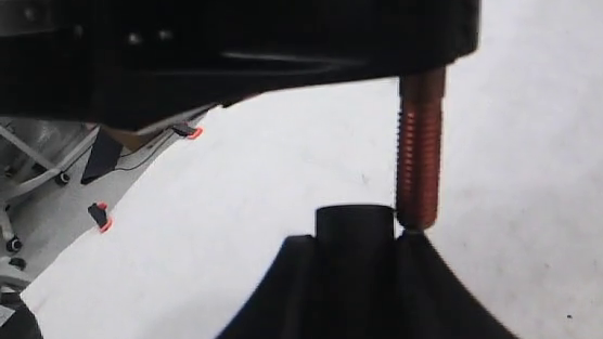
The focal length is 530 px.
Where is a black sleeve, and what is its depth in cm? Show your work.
Position in the image: (355, 299)
Edges: (318, 292), (395, 292)
Apparent size = 395 − 318 = 77 px
Physical size ≈ 1.5 cm
Distance = focal length × physical size / apparent size = 530 × 1.5 / 77 = 10.3 cm
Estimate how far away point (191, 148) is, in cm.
66.2
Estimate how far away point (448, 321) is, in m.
0.081
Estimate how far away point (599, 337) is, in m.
0.301
